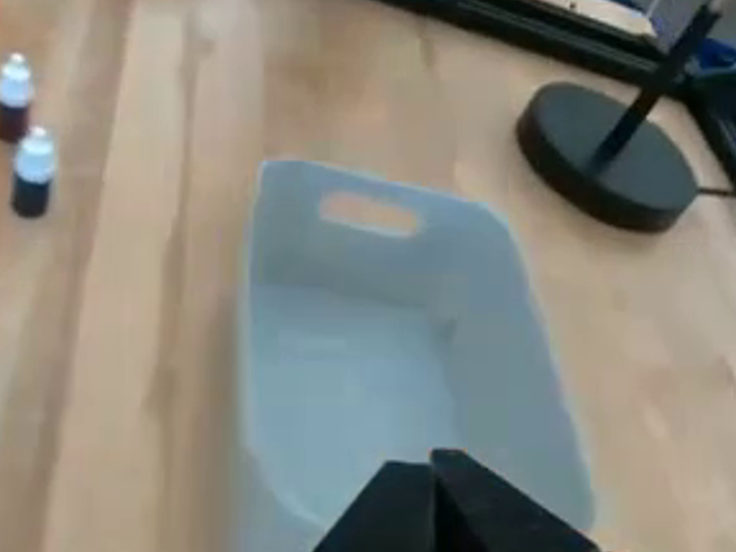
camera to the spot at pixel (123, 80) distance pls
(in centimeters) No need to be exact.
53
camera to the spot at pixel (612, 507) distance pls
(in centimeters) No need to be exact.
45
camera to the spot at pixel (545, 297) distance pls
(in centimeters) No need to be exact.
56
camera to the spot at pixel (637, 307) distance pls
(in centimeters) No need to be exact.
60
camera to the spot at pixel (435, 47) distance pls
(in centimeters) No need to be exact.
74
